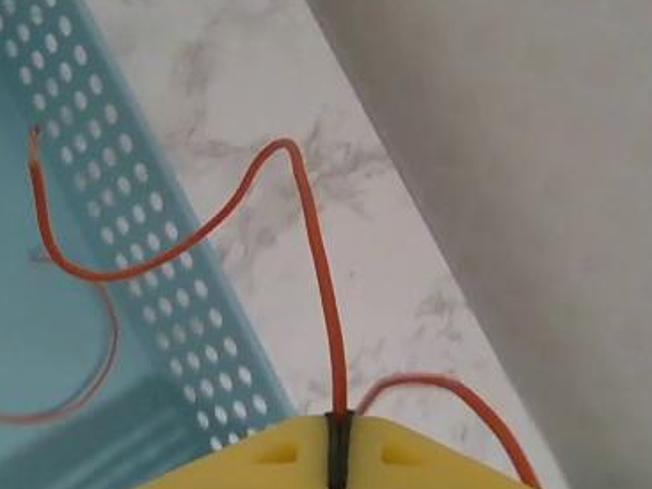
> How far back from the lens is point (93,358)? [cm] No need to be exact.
34 cm
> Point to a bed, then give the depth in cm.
not found
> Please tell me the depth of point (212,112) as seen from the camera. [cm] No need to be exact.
45 cm
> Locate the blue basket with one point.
(132,201)
